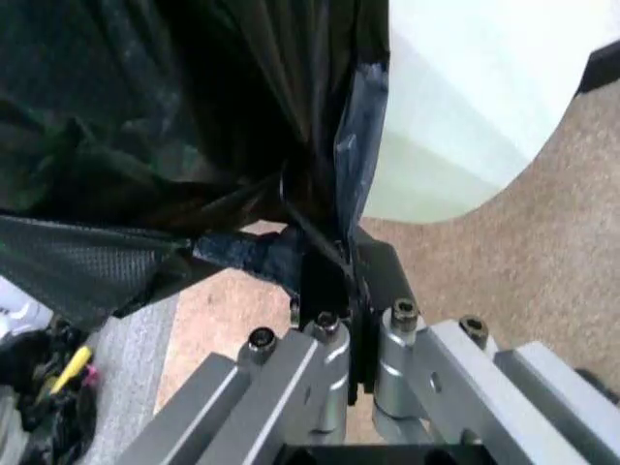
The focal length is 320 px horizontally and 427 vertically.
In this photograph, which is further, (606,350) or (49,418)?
(49,418)

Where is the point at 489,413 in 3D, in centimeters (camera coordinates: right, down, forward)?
(3.5, 2.6, 6.0)

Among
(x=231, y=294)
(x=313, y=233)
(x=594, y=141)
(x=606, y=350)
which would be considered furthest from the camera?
(x=231, y=294)

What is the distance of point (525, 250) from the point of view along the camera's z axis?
433 millimetres

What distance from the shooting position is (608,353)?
13.66 inches

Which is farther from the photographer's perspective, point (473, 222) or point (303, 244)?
point (473, 222)

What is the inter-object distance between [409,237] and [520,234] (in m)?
0.159

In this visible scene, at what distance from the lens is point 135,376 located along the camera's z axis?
78.9 centimetres

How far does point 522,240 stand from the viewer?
44.0cm

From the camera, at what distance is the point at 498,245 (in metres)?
0.454

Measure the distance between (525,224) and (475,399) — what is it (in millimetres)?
476

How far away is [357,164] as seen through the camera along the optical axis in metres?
0.113

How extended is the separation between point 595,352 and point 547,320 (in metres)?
0.048

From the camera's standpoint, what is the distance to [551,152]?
18.60 inches

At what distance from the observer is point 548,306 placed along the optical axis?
39.2cm

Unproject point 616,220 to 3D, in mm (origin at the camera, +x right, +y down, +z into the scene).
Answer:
(393, -12, 394)

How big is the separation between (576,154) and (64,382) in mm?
1209
